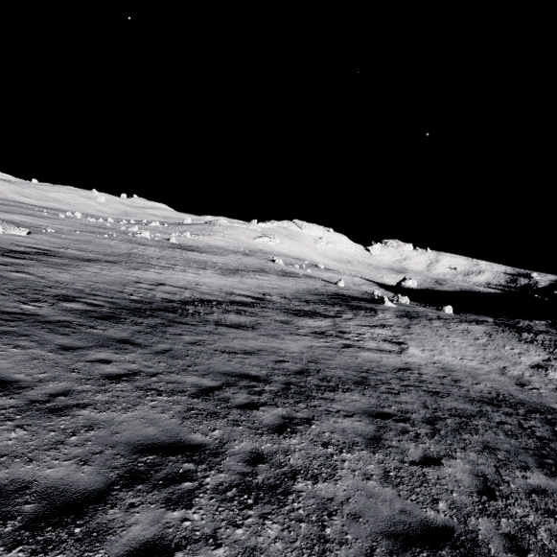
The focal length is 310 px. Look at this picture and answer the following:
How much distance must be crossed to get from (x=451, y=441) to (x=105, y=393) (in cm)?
831

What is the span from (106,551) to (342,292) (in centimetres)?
3977

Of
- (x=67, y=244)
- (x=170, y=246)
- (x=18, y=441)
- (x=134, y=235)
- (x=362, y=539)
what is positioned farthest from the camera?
(x=134, y=235)

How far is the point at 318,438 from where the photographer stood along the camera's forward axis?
662 centimetres

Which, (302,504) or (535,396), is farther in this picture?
(535,396)

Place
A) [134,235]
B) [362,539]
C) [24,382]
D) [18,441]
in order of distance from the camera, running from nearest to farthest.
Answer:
[362,539] → [18,441] → [24,382] → [134,235]

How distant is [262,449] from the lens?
5786 millimetres

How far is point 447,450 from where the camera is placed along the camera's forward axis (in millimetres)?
7342

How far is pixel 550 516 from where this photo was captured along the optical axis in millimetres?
5649

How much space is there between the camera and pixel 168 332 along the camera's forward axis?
1220 cm

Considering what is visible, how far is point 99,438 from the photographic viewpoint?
5.07 meters

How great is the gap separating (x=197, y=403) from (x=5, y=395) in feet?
11.7

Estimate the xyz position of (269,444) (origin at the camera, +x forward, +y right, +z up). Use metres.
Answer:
(6.00, -0.17, -3.22)

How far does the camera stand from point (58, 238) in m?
37.6

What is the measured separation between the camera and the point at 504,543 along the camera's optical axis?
4736mm

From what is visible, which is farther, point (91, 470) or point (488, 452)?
point (488, 452)

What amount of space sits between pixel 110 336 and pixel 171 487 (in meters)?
7.36

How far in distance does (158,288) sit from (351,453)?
18.3 metres

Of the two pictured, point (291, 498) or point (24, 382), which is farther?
point (24, 382)

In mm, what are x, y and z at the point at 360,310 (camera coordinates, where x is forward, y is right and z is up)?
(28565, 7623, -2939)

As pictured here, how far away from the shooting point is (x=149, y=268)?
96.0 ft

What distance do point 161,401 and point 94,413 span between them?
1347 mm

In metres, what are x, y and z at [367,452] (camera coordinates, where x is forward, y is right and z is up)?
(6.45, 1.85, -3.63)
